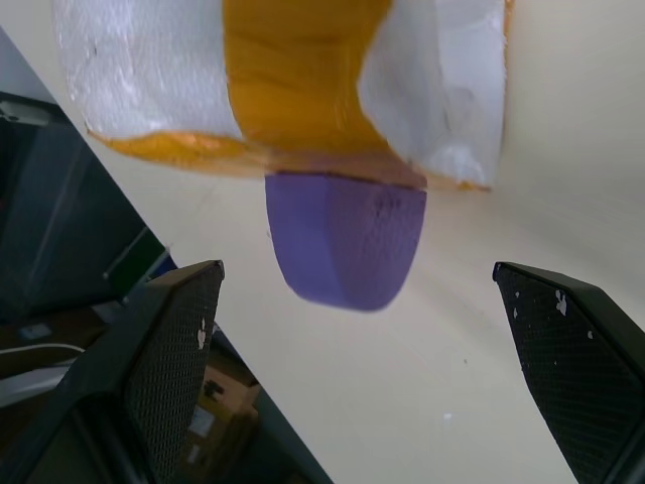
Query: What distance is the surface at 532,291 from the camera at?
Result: About 8.6 centimeters from the camera.
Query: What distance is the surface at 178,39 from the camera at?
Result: About 8.0 centimeters from the camera.
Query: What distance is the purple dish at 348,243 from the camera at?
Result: About 12.2 centimeters from the camera.
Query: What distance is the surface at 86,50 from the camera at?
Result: About 9.9 centimeters from the camera.
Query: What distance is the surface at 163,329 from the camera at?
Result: About 6.8 centimeters from the camera.
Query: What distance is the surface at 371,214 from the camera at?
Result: About 13.0 centimeters from the camera.
